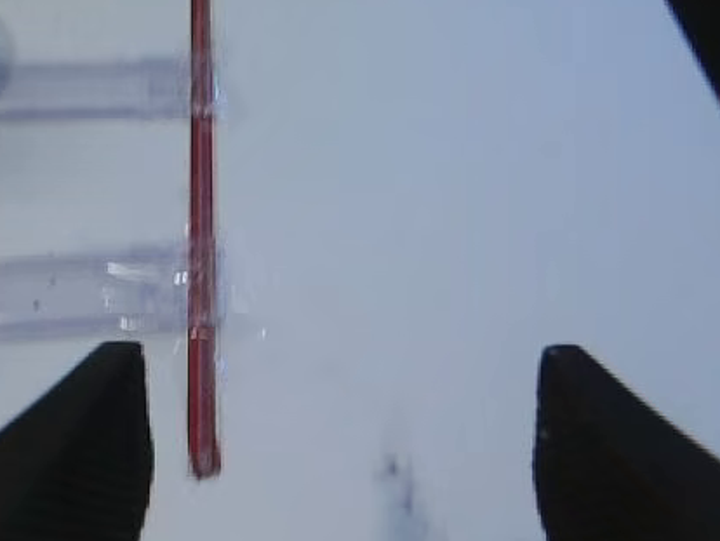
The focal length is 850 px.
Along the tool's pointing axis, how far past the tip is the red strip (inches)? Approximately 9.8 inches.
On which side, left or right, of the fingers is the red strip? Left.
